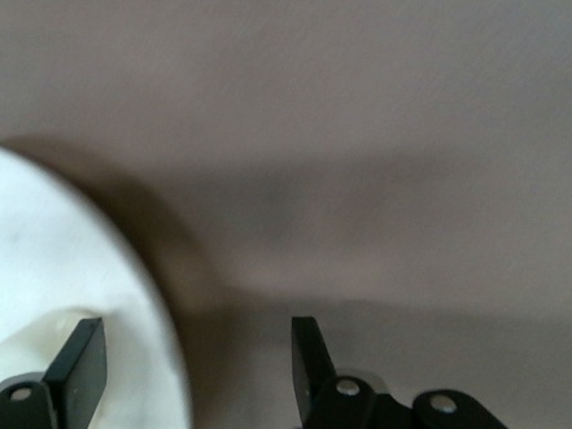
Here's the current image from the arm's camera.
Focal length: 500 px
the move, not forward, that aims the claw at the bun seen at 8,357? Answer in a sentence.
The sideways and vertical offset from the gripper's axis to the bun seen at 8,357 is 6.9 cm to the left and 1.4 cm down.
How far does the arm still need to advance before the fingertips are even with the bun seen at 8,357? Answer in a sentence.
The fingertips would come level with the bun seen at 8,357 after a forward move of 1.5 cm.
